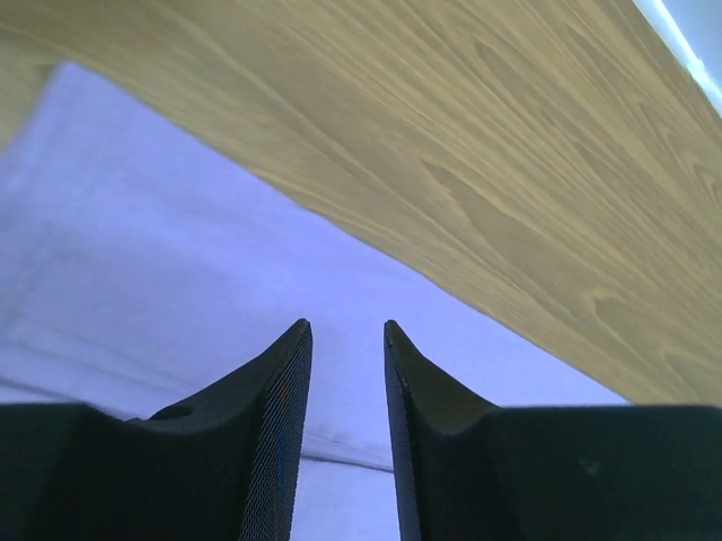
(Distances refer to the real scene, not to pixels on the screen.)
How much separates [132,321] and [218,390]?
15.2 cm

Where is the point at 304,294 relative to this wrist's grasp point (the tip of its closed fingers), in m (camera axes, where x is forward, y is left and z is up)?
(0.102, 0.028, 0.008)

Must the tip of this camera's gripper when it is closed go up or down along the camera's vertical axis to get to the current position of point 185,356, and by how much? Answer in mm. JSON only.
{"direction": "down", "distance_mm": 23}

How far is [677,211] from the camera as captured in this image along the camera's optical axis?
39.8 centimetres

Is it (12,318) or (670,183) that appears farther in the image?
(670,183)

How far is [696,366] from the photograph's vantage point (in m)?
0.42

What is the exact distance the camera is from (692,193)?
0.41 m

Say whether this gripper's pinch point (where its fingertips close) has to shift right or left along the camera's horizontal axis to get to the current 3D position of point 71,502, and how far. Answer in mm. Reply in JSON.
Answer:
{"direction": "left", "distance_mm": 17}

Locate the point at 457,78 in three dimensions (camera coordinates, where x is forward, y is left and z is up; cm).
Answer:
(29.1, -6.2, 13.1)

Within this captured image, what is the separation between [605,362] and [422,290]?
19.0 cm

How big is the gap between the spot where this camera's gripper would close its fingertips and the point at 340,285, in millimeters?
112

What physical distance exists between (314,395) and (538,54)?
0.942 feet

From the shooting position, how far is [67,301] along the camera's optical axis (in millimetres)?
204

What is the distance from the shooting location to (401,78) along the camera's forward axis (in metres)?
0.27

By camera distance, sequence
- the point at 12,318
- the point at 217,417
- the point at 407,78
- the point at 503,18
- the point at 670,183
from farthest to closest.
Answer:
the point at 670,183 > the point at 503,18 > the point at 407,78 > the point at 12,318 > the point at 217,417

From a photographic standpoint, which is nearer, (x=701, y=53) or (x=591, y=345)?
(x=591, y=345)

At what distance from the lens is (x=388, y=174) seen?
0.892ft

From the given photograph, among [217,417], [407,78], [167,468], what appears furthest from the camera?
[407,78]

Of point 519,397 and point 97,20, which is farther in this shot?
point 519,397

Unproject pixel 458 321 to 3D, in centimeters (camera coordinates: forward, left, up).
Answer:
(29.6, -6.3, -3.1)

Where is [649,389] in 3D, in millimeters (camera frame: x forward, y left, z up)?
(388, -254, -101)

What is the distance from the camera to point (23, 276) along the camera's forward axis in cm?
19.6

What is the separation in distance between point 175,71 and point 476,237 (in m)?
0.20

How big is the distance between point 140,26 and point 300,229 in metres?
0.12

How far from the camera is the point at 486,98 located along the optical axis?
302 mm

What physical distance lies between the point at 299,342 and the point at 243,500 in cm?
5.6

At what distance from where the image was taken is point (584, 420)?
0.03m
